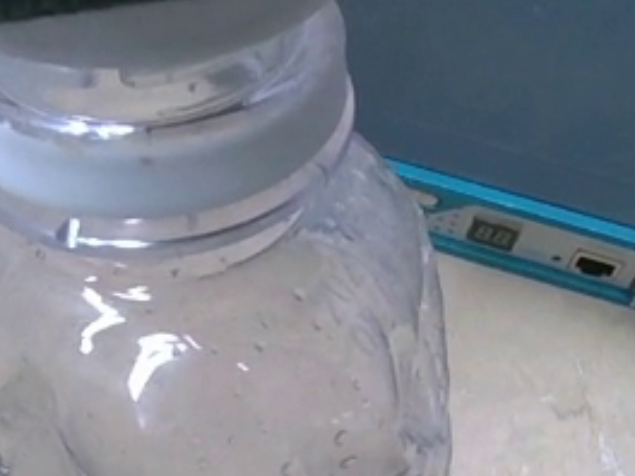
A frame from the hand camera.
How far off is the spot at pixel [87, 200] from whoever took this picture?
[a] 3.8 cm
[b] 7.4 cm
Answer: [b]
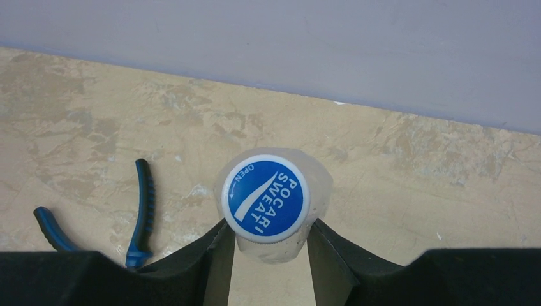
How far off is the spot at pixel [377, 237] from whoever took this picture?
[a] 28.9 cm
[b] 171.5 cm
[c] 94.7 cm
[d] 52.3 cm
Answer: [a]
